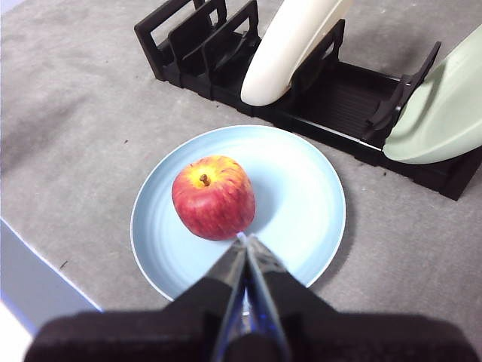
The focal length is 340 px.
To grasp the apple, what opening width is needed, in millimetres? approx. 66mm
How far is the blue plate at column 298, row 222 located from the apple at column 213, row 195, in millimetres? approx. 96mm
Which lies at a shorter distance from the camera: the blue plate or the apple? the apple
